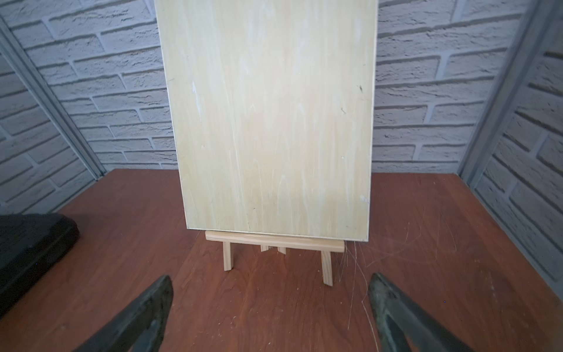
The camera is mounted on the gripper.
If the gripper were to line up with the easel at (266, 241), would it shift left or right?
left
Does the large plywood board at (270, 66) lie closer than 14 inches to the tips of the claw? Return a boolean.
true
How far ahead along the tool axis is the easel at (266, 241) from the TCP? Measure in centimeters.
16.7 centimeters
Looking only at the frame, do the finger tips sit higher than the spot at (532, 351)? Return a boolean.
true
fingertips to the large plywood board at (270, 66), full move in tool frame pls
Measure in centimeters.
left: 0.5 centimeters, then up: 8.9 centimeters, then forward: 20.8 centimeters
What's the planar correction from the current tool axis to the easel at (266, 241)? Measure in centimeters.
left: 1.1 centimeters, then down: 13.6 centimeters
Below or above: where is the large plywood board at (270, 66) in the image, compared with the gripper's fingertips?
above
